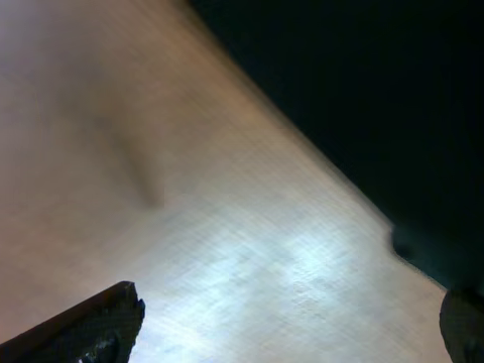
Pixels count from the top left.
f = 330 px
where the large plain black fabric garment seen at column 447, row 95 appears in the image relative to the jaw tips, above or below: above
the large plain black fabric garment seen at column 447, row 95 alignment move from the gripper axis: 4.9 centimetres to the right, 5.3 centimetres up
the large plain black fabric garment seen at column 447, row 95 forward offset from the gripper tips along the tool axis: 3.2 centimetres
